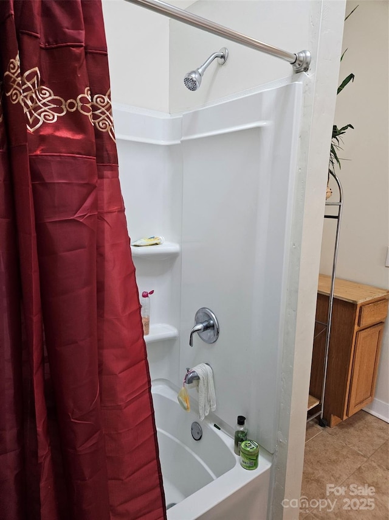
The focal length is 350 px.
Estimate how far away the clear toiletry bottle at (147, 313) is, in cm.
166.5
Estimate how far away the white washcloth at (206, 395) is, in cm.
144.9
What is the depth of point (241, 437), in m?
1.300
